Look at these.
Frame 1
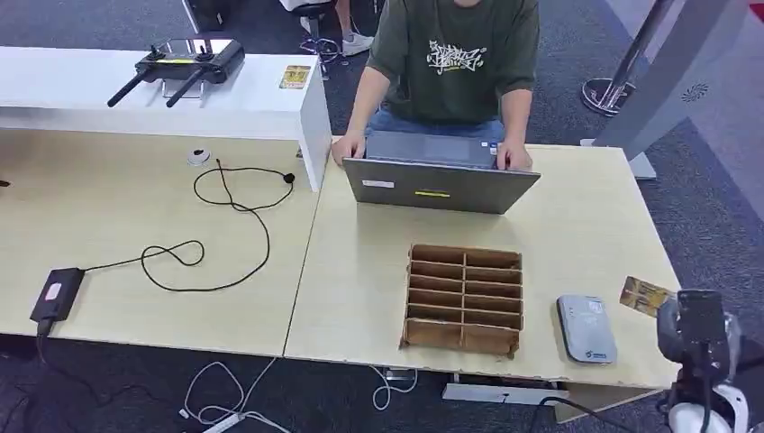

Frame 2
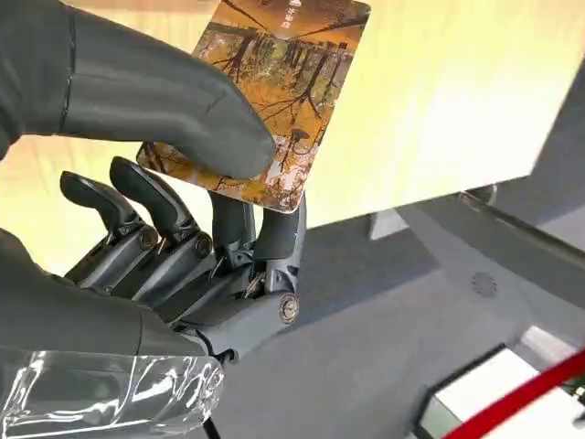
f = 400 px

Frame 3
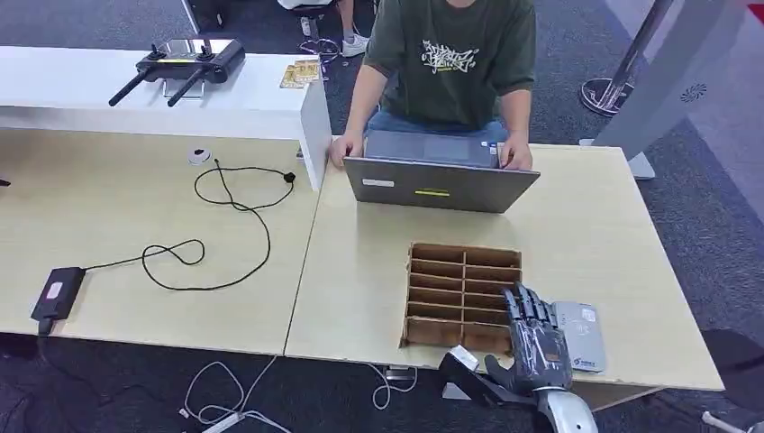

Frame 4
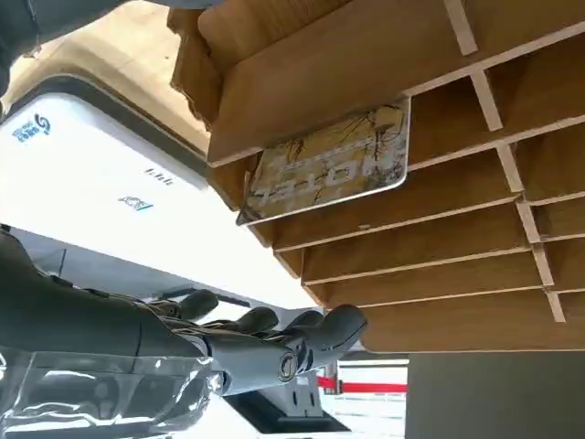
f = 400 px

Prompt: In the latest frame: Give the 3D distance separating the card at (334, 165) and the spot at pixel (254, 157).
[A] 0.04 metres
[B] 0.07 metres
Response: [B]

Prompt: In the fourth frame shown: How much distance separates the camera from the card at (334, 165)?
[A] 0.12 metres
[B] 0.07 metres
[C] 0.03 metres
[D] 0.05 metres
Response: [A]

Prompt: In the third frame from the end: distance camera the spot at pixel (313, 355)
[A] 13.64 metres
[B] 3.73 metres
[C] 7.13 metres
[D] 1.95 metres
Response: [D]

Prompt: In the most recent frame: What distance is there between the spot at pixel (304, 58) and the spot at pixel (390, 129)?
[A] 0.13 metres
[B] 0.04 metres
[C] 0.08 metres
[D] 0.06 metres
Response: [D]

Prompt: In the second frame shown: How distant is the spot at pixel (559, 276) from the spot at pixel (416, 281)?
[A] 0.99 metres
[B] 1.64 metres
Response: [A]

